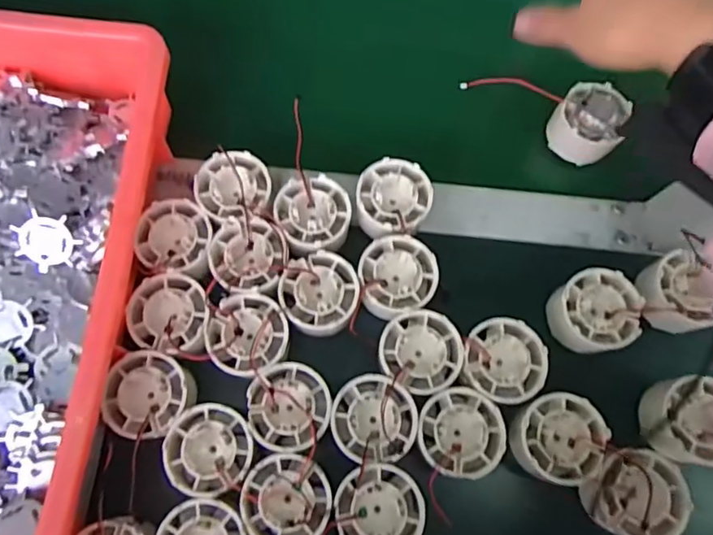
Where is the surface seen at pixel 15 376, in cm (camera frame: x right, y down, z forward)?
(-22.5, 7.2, 34.9)

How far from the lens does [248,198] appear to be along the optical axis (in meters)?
0.372

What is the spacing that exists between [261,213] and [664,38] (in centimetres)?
24.9

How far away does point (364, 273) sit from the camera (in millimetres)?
363

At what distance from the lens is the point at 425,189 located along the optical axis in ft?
1.246

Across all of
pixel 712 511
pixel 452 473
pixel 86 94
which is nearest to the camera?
pixel 452 473

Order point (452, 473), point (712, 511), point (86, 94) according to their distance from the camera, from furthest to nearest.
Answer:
point (86, 94)
point (712, 511)
point (452, 473)

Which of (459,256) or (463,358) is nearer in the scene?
(463,358)

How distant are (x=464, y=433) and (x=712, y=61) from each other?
9.22 inches

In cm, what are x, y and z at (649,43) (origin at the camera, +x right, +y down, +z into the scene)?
(14.1, -10.8, 26.6)

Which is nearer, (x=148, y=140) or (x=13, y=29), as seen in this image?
(x=148, y=140)

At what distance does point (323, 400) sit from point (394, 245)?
11.2 centimetres

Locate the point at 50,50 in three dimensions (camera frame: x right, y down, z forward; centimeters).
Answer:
(-24.4, -17.3, 42.4)

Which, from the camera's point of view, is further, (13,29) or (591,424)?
(13,29)

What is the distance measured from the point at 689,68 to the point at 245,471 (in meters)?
0.308

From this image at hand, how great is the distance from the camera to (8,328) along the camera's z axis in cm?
35.4

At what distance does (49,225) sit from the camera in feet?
1.162

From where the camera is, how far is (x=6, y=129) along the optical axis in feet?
1.211

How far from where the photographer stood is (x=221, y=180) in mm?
377

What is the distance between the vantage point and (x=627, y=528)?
0.319 m

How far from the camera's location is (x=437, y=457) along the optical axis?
0.328 m

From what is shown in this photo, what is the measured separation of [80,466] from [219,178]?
0.653 feet

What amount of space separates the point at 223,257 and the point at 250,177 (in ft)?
0.194
